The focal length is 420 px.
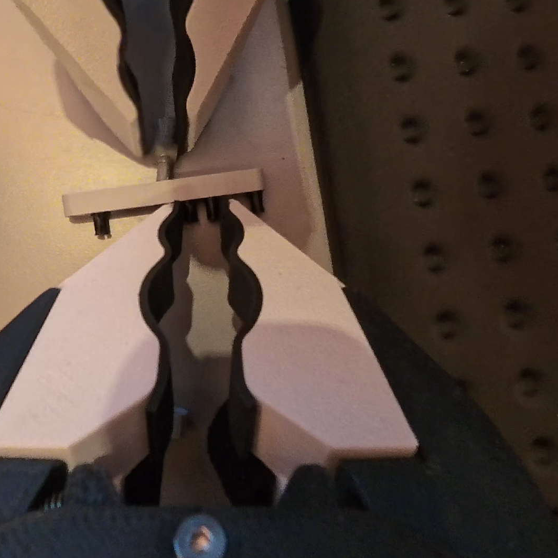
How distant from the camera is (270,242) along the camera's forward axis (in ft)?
0.36

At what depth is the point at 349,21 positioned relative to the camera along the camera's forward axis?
0.15 m

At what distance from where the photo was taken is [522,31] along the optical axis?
0.16 metres

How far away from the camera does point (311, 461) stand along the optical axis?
0.07 m

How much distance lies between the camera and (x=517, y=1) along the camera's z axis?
6.30 inches

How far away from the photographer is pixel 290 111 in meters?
0.16

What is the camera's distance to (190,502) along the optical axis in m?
0.15

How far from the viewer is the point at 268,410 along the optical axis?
0.232 ft

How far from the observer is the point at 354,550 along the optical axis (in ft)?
0.17
